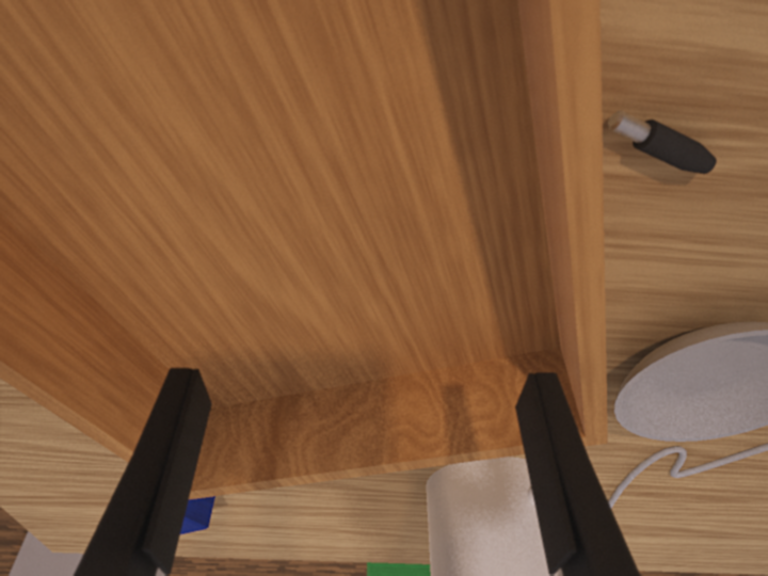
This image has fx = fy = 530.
Prompt: Measure the sideways offset of the tray located at (304, 224) from the jaws.
Response: 2.1 centimetres to the left

Prompt: Robot, how far forward along the gripper's axis is the tray located at (304, 224) from your fingertips?
Response: about 6.4 centimetres

Prompt: Please find the distance between the plug located at (664, 143) and the gripper's fingertips.
Response: about 10.4 centimetres

Prompt: Distance of the bowl located at (700, 385) from the lens?
Response: about 24.0 centimetres

